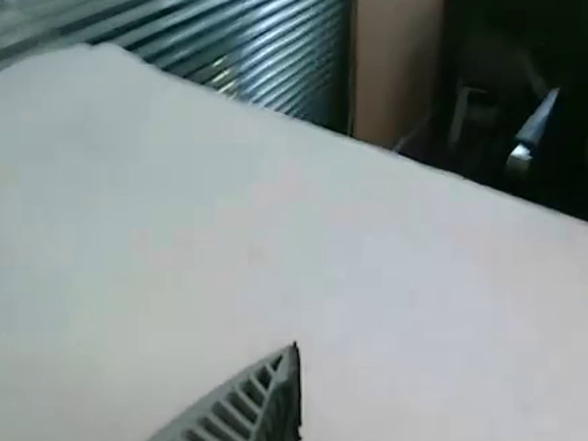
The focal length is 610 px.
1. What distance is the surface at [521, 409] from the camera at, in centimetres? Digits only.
31.1
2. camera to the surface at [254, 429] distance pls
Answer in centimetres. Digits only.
10.0
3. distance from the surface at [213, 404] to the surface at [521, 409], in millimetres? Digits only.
255
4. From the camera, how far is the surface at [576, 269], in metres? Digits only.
0.399
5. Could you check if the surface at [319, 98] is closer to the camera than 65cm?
no
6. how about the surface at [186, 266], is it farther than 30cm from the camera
yes
